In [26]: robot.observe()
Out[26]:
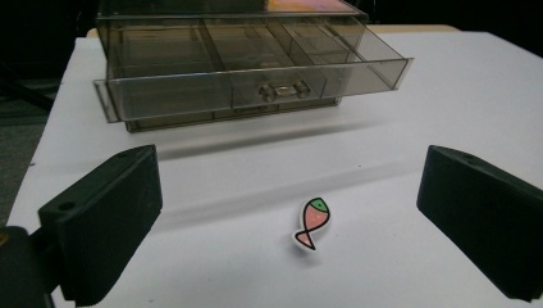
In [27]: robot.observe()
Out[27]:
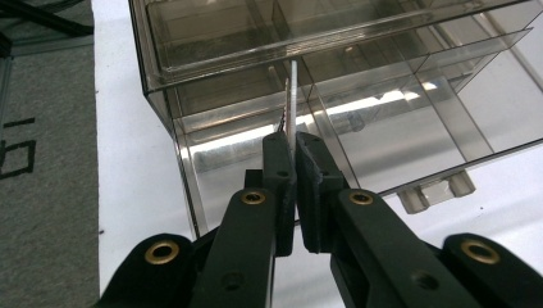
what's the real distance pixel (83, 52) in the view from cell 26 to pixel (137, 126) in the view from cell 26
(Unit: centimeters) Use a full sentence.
The real-world distance between pixel (83, 52) in the view from cell 26 and pixel (137, 126) in the view from cell 26 is approximately 18.2 cm.

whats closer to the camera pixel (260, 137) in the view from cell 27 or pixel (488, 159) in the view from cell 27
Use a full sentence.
Of pixel (260, 137) in the view from cell 27 and pixel (488, 159) in the view from cell 27, the camera is closer to pixel (488, 159) in the view from cell 27.

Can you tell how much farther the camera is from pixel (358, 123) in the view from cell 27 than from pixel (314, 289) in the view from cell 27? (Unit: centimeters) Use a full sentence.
The depth offset of pixel (358, 123) in the view from cell 27 relative to pixel (314, 289) in the view from cell 27 is 4.8 cm.

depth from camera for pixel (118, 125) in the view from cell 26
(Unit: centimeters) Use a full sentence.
The range from the camera to pixel (118, 125) in the view from cell 26 is 26.9 cm.

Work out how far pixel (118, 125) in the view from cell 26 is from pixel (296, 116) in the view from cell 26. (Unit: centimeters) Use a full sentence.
distance from pixel (118, 125) in the view from cell 26 to pixel (296, 116) in the view from cell 26 is roughly 18.2 cm

